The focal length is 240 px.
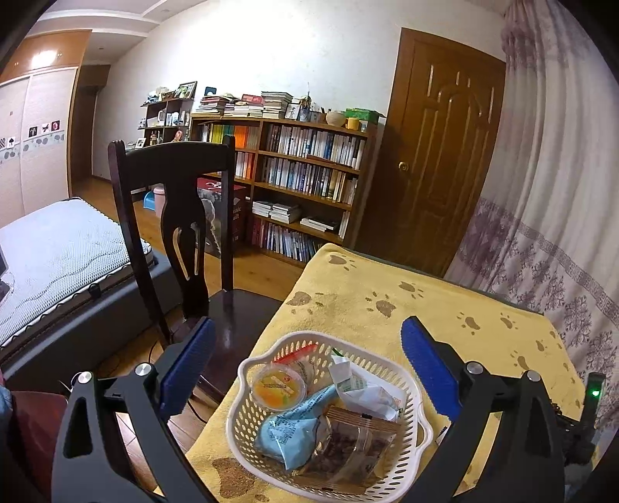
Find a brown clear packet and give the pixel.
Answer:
[350, 445]

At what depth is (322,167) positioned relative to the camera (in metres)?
1.620

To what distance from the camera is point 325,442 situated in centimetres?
13.9

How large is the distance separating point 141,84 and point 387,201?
3676 millimetres

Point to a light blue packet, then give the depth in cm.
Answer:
[288,424], 15.2 cm

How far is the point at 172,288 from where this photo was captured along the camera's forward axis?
1.177 metres

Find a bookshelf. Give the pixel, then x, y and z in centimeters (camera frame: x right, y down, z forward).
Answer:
(302, 182), at (-3.7, -53.0, 172.2)

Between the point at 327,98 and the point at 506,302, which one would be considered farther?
the point at 327,98

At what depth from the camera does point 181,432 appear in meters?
0.622

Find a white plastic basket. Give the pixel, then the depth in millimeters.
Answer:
(416, 391), 198 millimeters

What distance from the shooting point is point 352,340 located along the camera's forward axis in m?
0.335

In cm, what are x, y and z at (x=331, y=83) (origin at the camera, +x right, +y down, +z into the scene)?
(18.8, -130.7, 148.5)

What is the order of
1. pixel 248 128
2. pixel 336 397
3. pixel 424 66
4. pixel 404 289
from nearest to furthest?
1. pixel 336 397
2. pixel 404 289
3. pixel 424 66
4. pixel 248 128

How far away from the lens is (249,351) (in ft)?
2.084

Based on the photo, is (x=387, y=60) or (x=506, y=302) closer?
(x=506, y=302)

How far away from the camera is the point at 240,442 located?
13.5cm

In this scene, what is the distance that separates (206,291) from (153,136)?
266.0 centimetres

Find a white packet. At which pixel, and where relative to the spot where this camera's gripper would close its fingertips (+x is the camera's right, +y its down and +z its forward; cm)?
[360,389], offset (4.8, 8.8, 5.7)

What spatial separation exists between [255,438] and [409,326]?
0.517 feet

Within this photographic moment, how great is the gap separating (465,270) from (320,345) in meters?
1.519

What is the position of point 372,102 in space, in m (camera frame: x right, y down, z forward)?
(0.476, -1.105, 1.446)

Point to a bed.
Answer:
(58, 248)

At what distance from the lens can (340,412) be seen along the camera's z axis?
154mm
